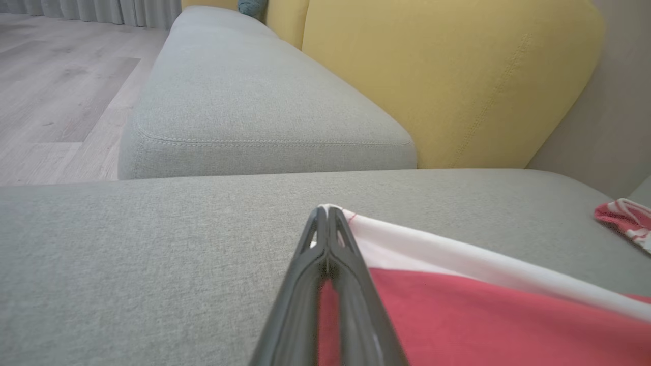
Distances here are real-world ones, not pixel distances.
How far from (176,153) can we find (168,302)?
0.901 feet

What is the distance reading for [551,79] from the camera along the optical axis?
17.78 inches

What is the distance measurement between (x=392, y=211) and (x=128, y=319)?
0.672ft

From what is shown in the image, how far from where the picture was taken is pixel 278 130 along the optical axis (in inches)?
16.15

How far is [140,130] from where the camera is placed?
35.3 cm

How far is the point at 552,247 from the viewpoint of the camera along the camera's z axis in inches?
9.25

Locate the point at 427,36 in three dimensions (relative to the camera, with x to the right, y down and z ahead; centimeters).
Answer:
(23.7, -36.4, 56.2)

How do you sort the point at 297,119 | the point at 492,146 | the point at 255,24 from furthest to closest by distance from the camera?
the point at 255,24
the point at 492,146
the point at 297,119

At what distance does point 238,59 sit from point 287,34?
3.260 feet

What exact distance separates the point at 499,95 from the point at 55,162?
1.18m

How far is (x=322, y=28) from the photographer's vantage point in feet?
3.44

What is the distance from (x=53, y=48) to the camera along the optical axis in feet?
5.01

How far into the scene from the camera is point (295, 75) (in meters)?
0.61

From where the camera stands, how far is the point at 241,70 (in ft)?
1.82

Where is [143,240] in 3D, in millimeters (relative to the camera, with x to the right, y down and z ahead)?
(-119, 30, 160)

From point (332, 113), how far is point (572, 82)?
0.50 m

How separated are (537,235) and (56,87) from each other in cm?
179.5

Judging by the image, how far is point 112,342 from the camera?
0.358 ft

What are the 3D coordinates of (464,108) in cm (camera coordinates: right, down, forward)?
(28.3, -17.4, 49.7)

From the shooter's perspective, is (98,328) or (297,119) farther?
(297,119)

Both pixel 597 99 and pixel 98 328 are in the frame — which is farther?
pixel 597 99

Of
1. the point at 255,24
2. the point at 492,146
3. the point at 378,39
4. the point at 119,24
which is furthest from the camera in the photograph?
the point at 119,24
